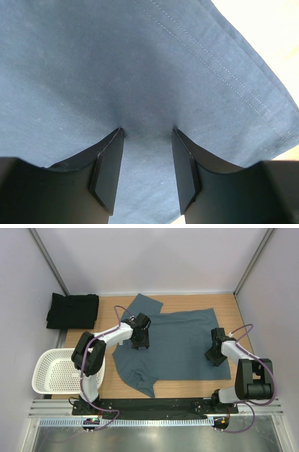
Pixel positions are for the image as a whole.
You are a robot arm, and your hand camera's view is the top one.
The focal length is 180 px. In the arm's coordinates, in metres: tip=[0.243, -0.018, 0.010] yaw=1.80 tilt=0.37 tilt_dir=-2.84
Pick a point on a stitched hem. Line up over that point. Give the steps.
Stitched hem: at (243, 88)
Spot straight below the gripper: (146, 131)
Gap right in the picture ≈ 0.071 m
Gap up in the picture ≈ 0.039 m
Picture right, in the arm's axes = (cos(yaw), sin(yaw)) = (cos(1.80), sin(1.80)) = (-0.227, 0.974)
Picture up, in the arm's axes = (-sin(yaw), cos(yaw)) = (-0.974, -0.227)
Move = gap right × picture right + gap up × picture up = 0.071 × (-0.227, 0.974) + 0.039 × (-0.974, -0.227) = (-0.054, 0.060) m
New position = tip + move = (0.243, -0.018) + (-0.054, 0.060) = (0.189, 0.042) m
Distance to move = √((-0.054)² + 0.060²) = 0.081 m
Lined up before the move (within 0.02 m)? 0.081 ≥ 0.02, so no
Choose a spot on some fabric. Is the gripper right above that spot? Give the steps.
Fabric: at (116, 70)
Spot straight below the gripper: (146, 131)
Gap right in the picture ≈ -0.021 m
Gap up in the picture ≈ 0.052 m
Picture right, in the arm's axes = (cos(yaw), sin(yaw)) = (cos(1.80), sin(1.80)) = (-0.227, 0.974)
Picture up, in the arm's axes = (-sin(yaw), cos(yaw)) = (-0.974, -0.227)
Move = gap right × picture right + gap up × picture up = -0.021 × (-0.227, 0.974) + 0.052 × (-0.974, -0.227) = (-0.046, -0.032) m
New position = tip + move = (0.243, -0.018) + (-0.046, -0.032) = (0.197, -0.050) m
Distance to move = √((-0.046)² + (-0.032)²) = 0.056 m
Lined up (within 0.02 m)? 0.056 ≥ 0.02, so no
